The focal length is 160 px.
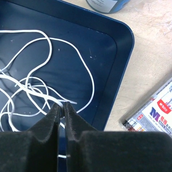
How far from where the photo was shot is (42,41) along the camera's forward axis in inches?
7.92

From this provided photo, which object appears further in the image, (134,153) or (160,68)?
(160,68)

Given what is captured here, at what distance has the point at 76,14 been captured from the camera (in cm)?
16.8

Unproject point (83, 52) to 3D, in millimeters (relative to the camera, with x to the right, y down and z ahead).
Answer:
(-4, -45, 210)

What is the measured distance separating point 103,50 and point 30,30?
3.92 inches

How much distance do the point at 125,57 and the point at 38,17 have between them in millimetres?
121

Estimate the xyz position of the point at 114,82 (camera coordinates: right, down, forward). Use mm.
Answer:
(31, -4, 182)

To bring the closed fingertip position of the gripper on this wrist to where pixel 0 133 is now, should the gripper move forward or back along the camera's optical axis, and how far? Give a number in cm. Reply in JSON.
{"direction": "back", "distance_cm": 11.6}

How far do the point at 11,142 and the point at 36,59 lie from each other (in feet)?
0.61

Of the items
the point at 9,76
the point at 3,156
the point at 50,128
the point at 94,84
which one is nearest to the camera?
the point at 3,156

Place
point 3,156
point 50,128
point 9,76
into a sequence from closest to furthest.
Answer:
point 3,156 < point 50,128 < point 9,76

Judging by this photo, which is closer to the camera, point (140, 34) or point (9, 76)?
point (9, 76)

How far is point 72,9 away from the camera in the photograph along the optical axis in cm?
15.7

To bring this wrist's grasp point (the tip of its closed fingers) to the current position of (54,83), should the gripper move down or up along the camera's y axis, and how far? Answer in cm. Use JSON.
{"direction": "up", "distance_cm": 2.1}

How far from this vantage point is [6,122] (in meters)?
0.20

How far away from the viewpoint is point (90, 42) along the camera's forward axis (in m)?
0.21

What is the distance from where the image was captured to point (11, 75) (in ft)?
0.65

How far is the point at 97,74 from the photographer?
21.6cm

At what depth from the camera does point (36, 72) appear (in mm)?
203

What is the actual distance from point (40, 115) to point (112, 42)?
13.9 centimetres

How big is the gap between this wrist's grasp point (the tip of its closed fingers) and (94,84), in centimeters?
7.9

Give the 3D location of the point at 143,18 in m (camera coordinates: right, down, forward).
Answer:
(0.076, -0.090, 0.220)

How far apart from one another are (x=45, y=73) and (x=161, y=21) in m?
0.17

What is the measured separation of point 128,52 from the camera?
0.538 feet

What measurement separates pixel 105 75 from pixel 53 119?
135mm

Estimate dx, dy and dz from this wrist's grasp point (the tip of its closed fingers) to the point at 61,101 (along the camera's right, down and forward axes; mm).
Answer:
(-10, 4, 63)
